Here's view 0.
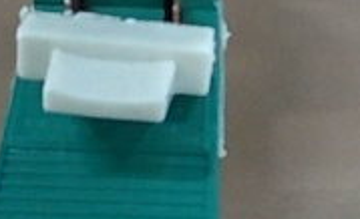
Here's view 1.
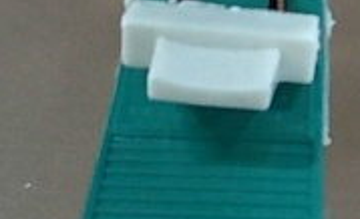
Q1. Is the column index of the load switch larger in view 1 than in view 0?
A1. Yes.

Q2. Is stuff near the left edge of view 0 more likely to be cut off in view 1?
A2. No.

